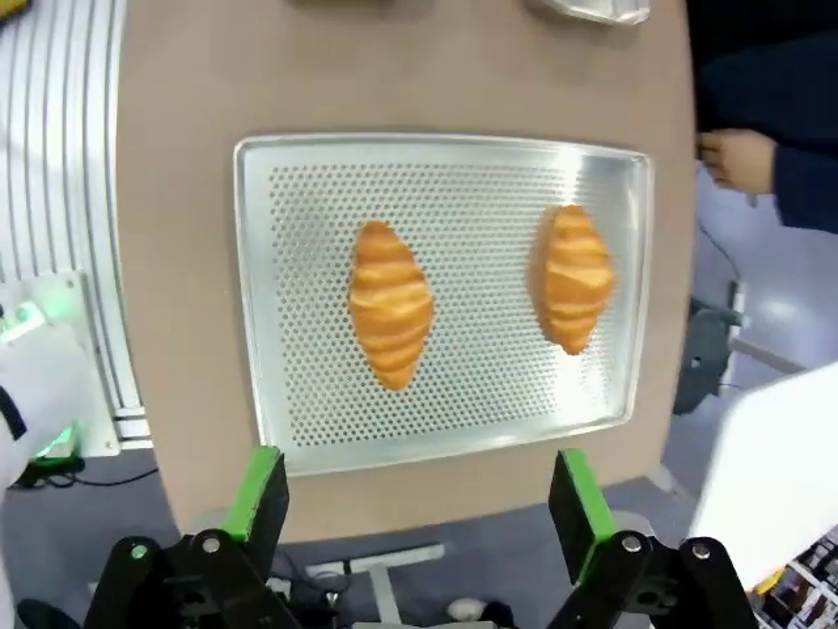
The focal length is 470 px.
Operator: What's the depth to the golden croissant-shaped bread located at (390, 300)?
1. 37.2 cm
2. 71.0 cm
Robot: 1
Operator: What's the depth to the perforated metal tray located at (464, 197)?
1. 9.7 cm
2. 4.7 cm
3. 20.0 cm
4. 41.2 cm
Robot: 4
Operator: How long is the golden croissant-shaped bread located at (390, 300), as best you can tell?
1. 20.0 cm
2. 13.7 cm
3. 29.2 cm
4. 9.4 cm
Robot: 2
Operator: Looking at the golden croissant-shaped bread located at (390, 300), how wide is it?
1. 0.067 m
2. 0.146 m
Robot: 1
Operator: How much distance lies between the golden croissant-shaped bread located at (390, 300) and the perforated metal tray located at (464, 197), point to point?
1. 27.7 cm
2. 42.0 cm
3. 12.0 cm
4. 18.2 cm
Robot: 3
